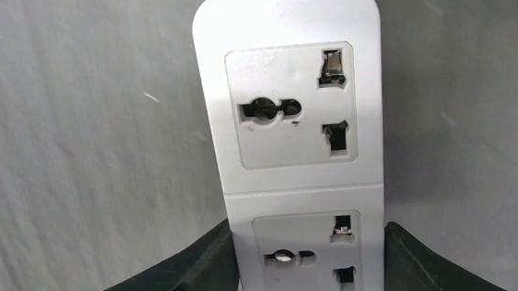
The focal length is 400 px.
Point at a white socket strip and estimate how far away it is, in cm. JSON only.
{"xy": [285, 40], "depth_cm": 10.6}
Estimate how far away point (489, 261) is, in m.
0.20
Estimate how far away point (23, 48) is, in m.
0.14
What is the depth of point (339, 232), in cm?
13.0
